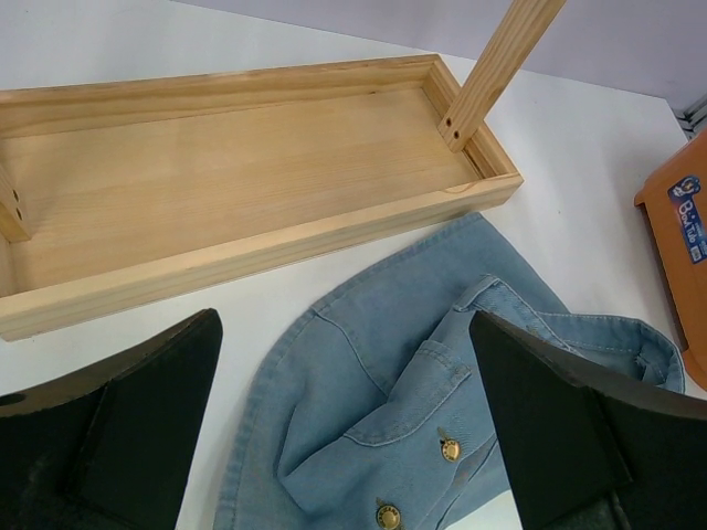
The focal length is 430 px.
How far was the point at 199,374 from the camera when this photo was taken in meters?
0.13

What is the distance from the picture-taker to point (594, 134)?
71.5 cm

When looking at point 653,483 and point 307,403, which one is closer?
point 653,483

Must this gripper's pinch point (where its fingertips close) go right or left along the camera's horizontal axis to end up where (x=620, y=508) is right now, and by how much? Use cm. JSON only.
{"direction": "right", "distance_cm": 4.7}

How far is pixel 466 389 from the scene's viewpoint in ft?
1.21

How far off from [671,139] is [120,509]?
3.157ft

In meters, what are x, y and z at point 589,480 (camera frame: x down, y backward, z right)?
(0.039, -0.079, 0.044)

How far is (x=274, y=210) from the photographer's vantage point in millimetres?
481

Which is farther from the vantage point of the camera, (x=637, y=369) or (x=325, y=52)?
(x=325, y=52)

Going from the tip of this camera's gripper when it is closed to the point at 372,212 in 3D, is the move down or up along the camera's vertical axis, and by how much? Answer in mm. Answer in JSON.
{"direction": "up", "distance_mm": 79}

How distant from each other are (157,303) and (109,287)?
0.191 feet

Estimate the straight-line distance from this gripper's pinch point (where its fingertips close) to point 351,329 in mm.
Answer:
294

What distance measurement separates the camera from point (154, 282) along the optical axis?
1.229ft

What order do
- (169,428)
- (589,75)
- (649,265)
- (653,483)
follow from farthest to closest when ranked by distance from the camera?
(589,75) → (649,265) → (169,428) → (653,483)

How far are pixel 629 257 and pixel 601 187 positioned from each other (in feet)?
0.41

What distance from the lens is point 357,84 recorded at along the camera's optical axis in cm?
58.4

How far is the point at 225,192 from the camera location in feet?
1.56

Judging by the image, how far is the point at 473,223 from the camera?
1.704 ft

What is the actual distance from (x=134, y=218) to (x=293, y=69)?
26.3 cm

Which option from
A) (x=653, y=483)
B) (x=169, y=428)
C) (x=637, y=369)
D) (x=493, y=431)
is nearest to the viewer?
(x=653, y=483)

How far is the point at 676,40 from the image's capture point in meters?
0.72

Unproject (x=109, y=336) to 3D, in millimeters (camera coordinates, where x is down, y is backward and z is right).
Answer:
(60, -383, -220)

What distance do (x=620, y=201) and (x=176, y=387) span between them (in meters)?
0.71

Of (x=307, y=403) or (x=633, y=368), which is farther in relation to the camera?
(x=633, y=368)

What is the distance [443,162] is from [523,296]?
0.21 m

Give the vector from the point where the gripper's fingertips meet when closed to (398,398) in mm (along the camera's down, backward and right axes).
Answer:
(90, -215, 38)

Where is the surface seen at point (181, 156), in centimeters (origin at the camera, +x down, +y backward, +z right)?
(-12.7, -48.2, -19.5)
